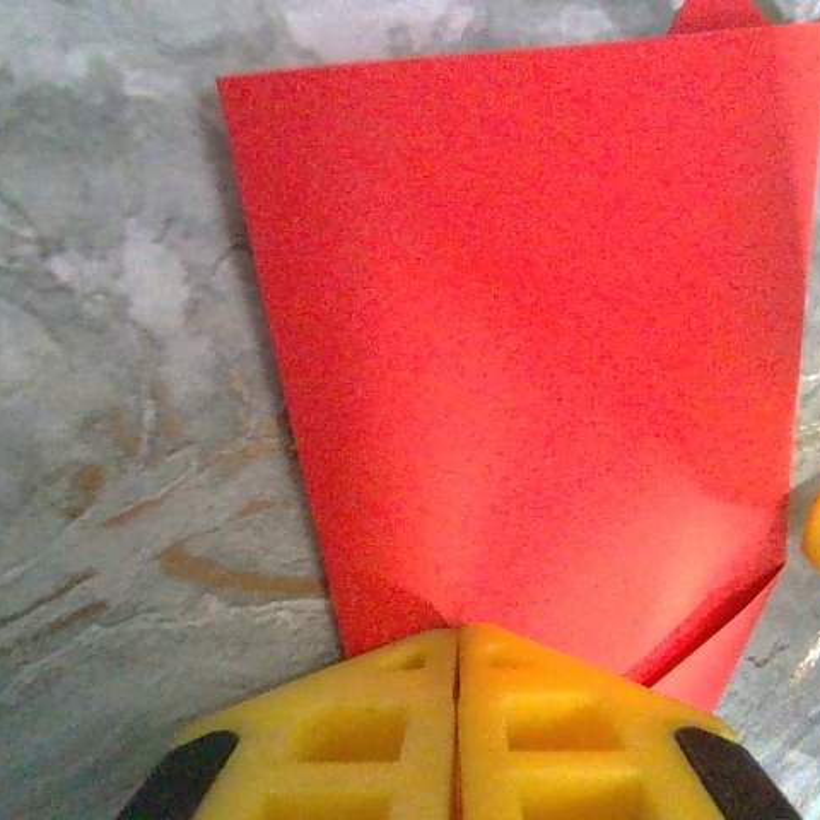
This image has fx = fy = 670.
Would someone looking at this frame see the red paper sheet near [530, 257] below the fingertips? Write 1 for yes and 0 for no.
0

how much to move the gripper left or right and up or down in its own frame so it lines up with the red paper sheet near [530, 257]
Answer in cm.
0.9 right, then 5.3 up

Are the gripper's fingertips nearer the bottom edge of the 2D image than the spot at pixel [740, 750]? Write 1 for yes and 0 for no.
0

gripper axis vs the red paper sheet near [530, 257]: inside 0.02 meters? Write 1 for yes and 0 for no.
0

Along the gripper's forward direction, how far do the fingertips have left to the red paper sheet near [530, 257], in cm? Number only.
1.4

